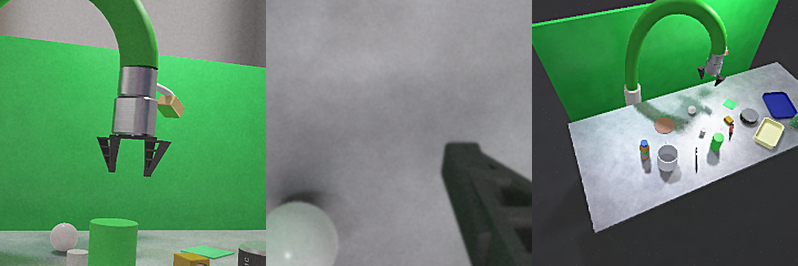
The distance of the ball at <298, 243> from the surface at <528, 92> is about 12.7 centimeters.
Measured in 3D, the distance from the surface at <440, 204> to the surface at <287, 50> is 12.2 centimeters.
The ball at <298, 243> appears at a camera distance of 27.2 centimeters.
Between the surface at <287, 50> and the surface at <440, 204>, the one that lies farther from the camera is the surface at <440, 204>.
Looking through the camera, the surface at <528, 92> is about 27.8 centimeters away.
Measured from the camera, the surface at <277, 155> is 28.2 centimeters away.
In camera coordinates, the surface at <402, 10> has a depth of 24.4 centimeters.
